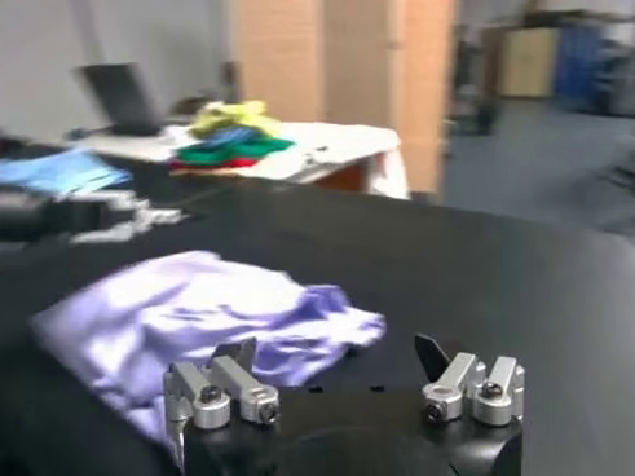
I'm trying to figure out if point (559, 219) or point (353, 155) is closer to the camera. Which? Point (353, 155).
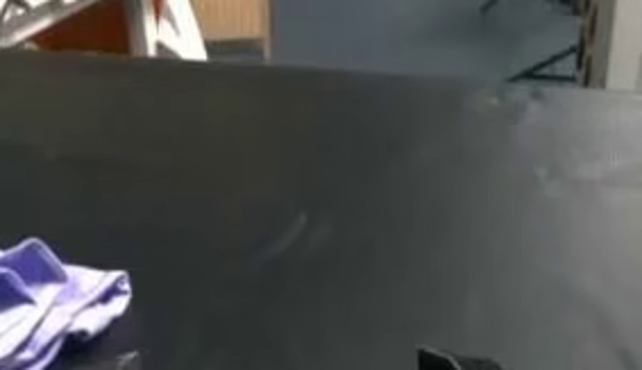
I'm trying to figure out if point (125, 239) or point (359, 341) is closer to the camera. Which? Point (359, 341).
